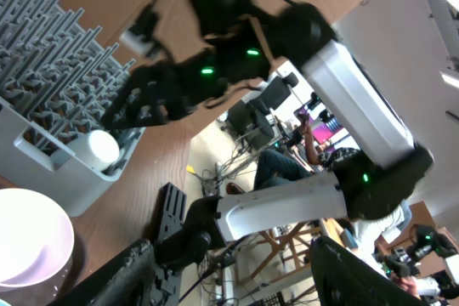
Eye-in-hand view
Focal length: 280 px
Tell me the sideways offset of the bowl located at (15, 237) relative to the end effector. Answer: 0.269 m left
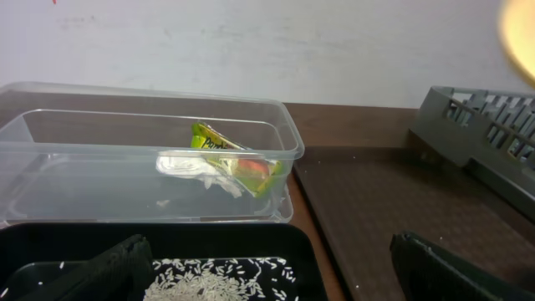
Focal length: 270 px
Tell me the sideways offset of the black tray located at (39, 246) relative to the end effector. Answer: 0.199 m left
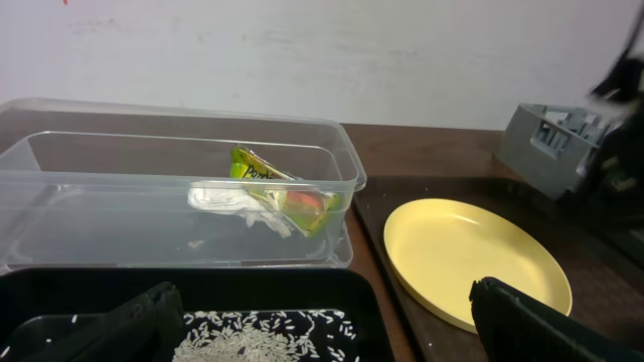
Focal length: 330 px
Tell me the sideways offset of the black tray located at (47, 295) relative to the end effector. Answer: 0.199 m left
